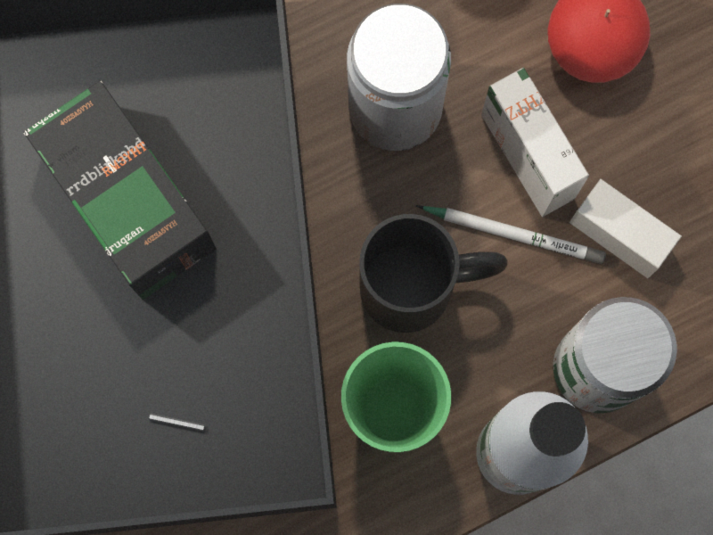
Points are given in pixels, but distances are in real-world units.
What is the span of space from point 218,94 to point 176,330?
0.588ft

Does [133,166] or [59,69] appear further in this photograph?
[59,69]

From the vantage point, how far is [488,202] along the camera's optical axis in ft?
3.665

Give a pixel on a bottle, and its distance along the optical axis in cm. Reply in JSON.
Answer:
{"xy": [532, 444], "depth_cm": 88.0}

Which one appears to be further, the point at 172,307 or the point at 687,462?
the point at 687,462

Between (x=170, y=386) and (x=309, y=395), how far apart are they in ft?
0.330

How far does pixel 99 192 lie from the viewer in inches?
41.31

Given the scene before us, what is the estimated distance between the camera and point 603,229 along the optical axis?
107.1cm

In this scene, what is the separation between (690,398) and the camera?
109.1cm

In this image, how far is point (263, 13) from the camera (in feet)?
3.743

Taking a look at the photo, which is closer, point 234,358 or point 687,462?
point 234,358

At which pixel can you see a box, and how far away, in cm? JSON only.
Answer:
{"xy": [533, 142], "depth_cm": 104.8}

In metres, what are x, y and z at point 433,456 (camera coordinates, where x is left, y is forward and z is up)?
(-0.055, 1.084, -0.136)

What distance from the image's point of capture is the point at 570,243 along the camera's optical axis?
1.102m

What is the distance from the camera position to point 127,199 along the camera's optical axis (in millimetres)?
1048

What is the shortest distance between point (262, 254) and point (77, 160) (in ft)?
0.496

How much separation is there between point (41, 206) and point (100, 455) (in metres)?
0.189

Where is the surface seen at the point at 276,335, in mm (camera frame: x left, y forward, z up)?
(58, 1097, -49)

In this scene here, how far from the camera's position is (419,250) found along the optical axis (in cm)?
110.7
